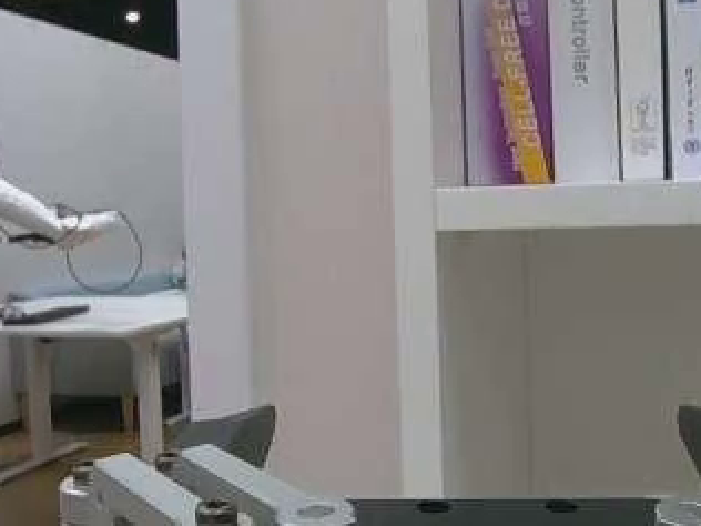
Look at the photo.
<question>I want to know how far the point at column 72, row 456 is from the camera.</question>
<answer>Roughly 393 centimetres.</answer>
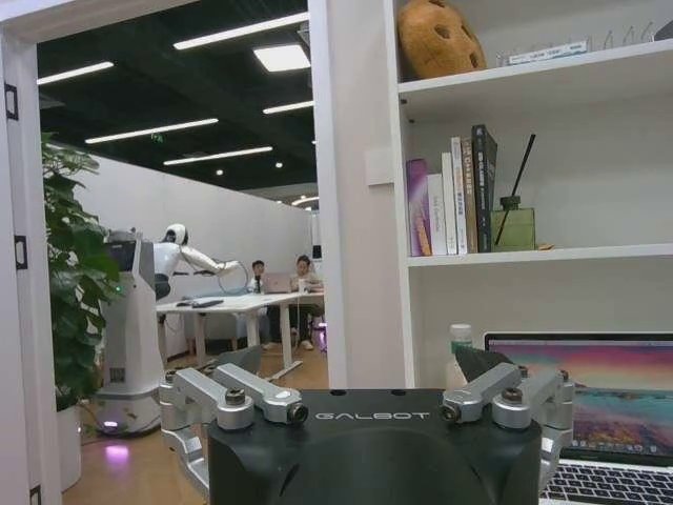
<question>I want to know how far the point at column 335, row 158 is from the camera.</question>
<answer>Roughly 111 centimetres.</answer>
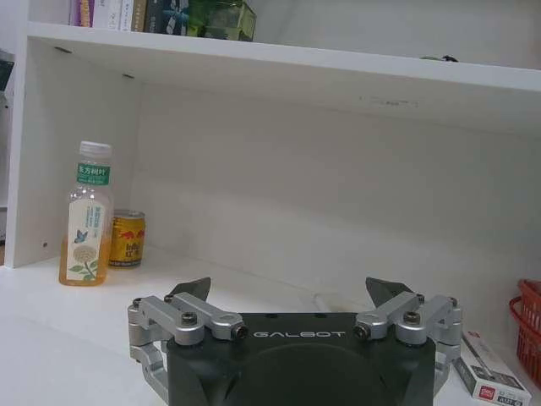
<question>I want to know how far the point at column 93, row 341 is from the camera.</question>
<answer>Roughly 36 centimetres.</answer>
